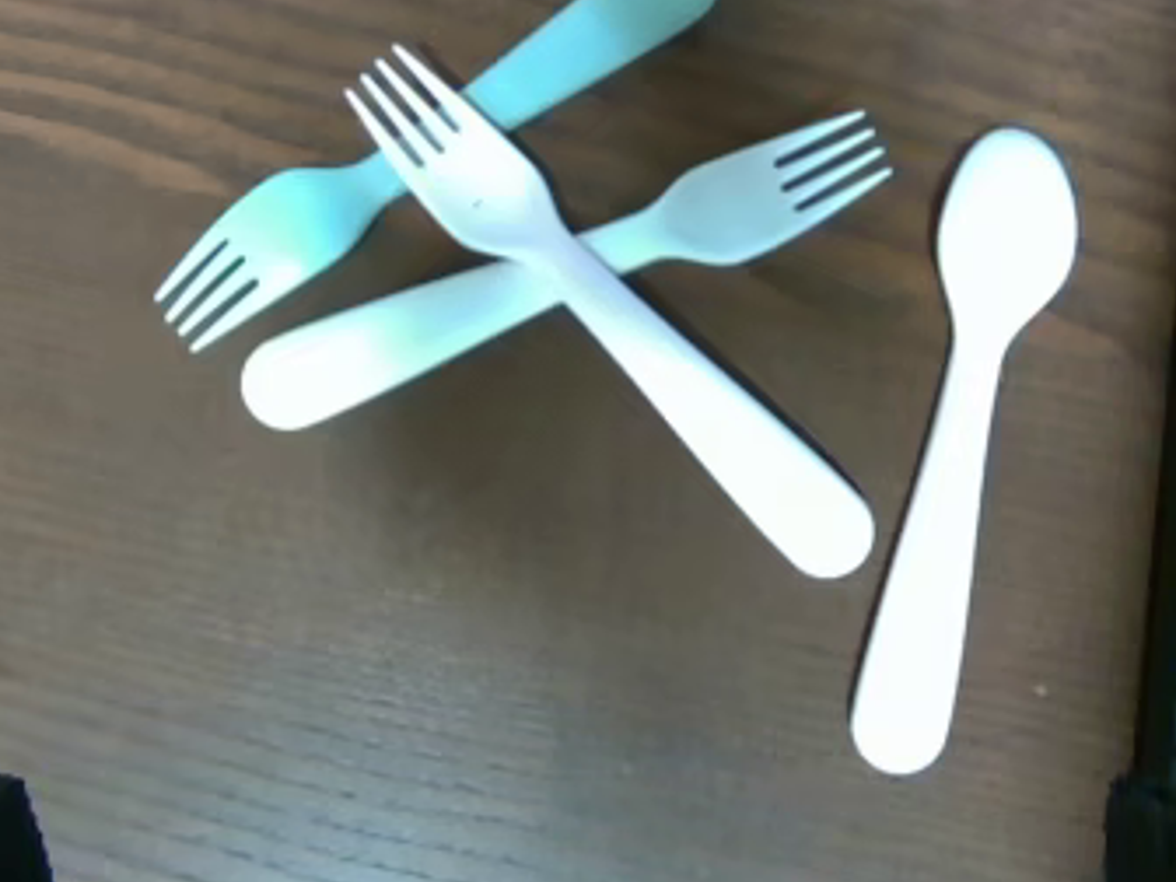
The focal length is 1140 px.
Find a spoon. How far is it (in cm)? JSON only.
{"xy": [1009, 208], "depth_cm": 28.0}
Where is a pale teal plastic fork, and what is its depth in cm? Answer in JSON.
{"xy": [299, 218], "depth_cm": 26.7}
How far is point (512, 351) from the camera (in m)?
0.273
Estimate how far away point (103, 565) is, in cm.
26.2
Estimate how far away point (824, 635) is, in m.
0.265
